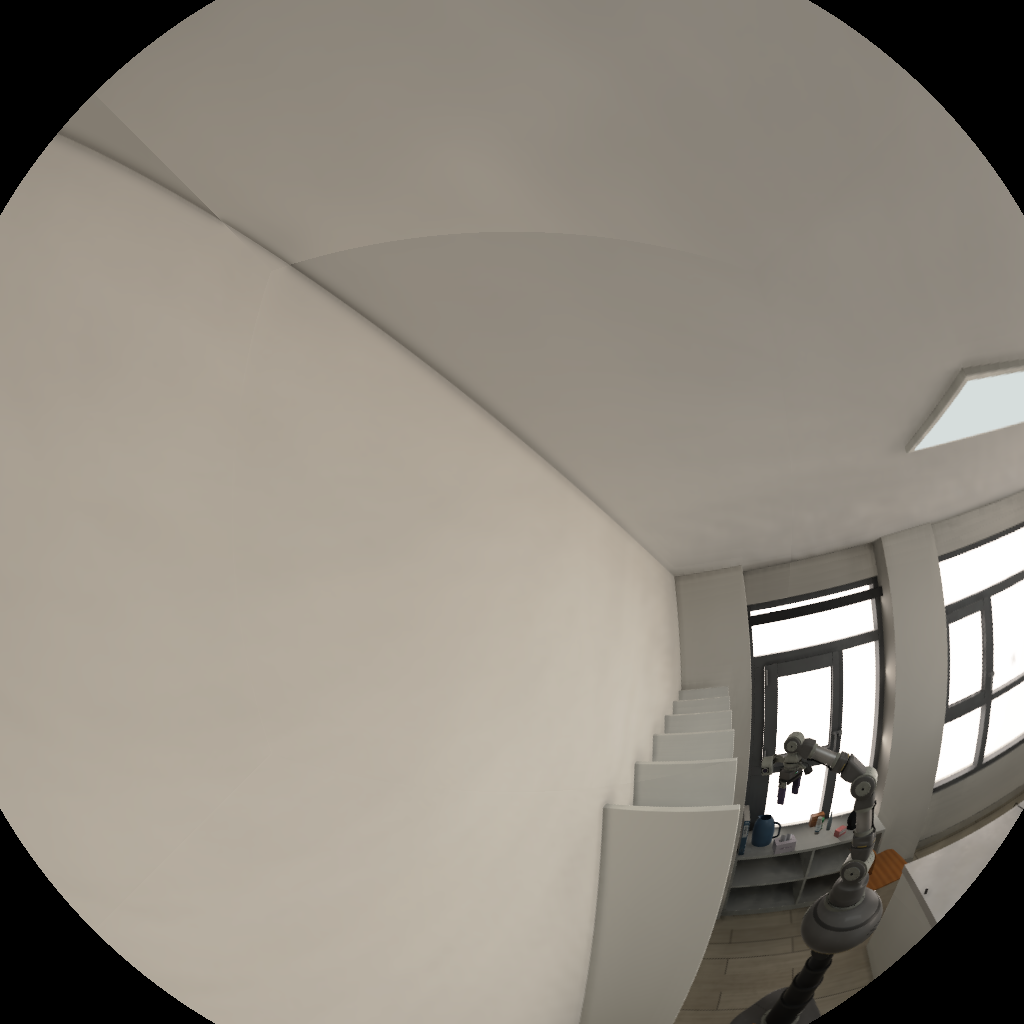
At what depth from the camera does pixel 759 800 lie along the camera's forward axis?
155.2cm

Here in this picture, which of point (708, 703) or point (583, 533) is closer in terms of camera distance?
point (583, 533)

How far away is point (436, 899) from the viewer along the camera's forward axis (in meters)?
0.201

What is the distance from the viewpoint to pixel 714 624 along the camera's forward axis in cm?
188.7

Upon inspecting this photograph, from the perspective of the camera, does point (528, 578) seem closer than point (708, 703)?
Yes

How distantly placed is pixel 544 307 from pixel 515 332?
1.77 inches

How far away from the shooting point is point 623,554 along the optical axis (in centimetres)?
98.7

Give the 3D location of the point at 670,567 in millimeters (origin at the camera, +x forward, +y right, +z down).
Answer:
(1761, 846, 296)

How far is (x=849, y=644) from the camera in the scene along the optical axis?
1.587 metres

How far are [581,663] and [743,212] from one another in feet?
2.207

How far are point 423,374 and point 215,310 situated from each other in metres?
0.238

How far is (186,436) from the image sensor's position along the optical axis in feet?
0.506

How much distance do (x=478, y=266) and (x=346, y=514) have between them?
9.47 inches

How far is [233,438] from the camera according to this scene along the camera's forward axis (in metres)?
0.185

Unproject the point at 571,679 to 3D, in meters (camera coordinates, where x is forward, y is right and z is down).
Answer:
(0.548, 0.100, 0.281)

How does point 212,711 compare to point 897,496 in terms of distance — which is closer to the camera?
point 212,711

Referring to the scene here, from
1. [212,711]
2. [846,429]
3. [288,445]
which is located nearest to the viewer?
[212,711]

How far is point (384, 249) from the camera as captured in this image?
23.4cm

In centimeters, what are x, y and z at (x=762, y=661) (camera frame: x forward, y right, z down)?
(194.4, 178.1, 106.3)

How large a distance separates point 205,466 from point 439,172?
10.25 inches

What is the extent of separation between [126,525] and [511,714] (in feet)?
1.388

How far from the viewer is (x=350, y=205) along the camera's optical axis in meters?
0.186

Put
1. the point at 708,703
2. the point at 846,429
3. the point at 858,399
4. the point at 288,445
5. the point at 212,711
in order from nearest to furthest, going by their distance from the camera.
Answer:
the point at 212,711
the point at 288,445
the point at 858,399
the point at 846,429
the point at 708,703
